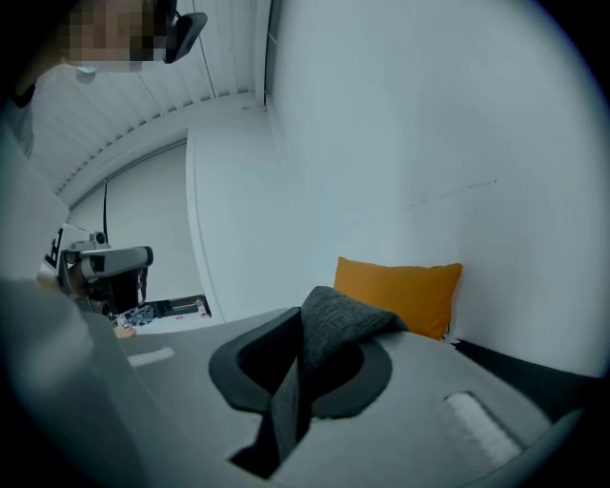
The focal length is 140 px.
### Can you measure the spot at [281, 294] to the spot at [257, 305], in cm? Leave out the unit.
25.1

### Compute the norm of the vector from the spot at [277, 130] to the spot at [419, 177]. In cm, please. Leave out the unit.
147.8

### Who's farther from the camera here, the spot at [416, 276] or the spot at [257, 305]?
spot at [257, 305]

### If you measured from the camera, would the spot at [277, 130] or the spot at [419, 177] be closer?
spot at [419, 177]

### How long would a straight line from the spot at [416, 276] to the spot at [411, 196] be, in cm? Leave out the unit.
16.9

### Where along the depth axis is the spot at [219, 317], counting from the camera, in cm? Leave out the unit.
118.1

